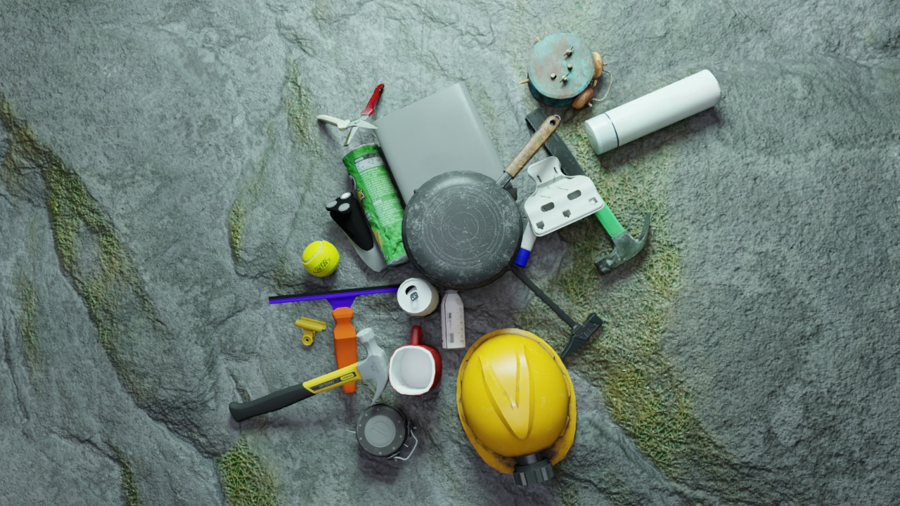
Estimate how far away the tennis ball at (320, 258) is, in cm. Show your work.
Opposite edges: (302, 258), (339, 258)
Real span across the line of sight ≈ 6.8 cm
Apparent span = 339 - 302 = 37 px
Focal length ≈ 650 px
Distance from the camera = focal length × real span / apparent span = 650 × 6.8 / 37 = 119.5 cm
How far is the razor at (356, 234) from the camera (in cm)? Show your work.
Opposite edges: (337, 197), (381, 270)
Real span across the line of sight ≈ 15.6 cm
Apparent span = √((381 - 337)² + (270 - 197)²) = 85 px
Distance from the camera = focal length × real span / apparent span = 650 × 15.6 / 85 = 119.3 cm
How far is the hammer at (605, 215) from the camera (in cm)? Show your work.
Opposite edges: (539, 108), (615, 268)
Real span across the line of sight ≈ 31.7 cm
Apparent span = √((615 - 539)² + (268 - 108)²) = 177 px
Distance from the camera = focal length × real span / apparent span = 650 × 31.7 / 177 = 116.4 cm
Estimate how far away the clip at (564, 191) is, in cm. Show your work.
Opposite edges: (524, 211), (592, 180)
Real span across the line of sight ≈ 12.9 cm
Apparent span = √((592 - 524)² + (211 - 180)²) = 75 px
Distance from the camera = focal length × real span / apparent span = 650 × 12.9 / 75 = 111.8 cm
